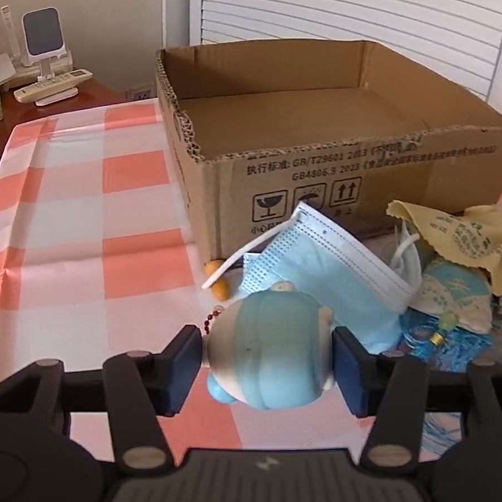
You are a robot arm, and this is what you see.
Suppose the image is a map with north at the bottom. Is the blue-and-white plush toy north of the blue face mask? yes
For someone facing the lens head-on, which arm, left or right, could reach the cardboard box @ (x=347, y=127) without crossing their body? left
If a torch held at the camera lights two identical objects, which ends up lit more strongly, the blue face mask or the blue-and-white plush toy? the blue-and-white plush toy
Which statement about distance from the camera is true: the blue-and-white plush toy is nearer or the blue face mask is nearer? the blue-and-white plush toy is nearer
